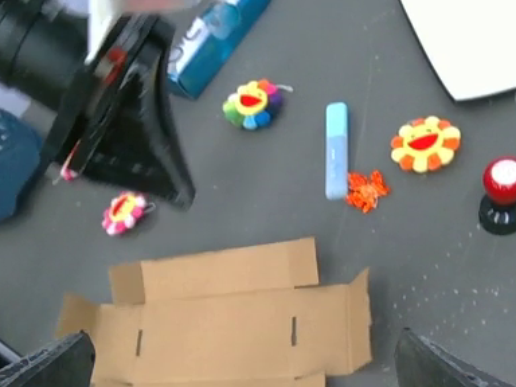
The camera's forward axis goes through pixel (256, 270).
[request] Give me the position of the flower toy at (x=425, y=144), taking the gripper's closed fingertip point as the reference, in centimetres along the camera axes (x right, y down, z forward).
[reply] (17.3, -14.7, 37.8)
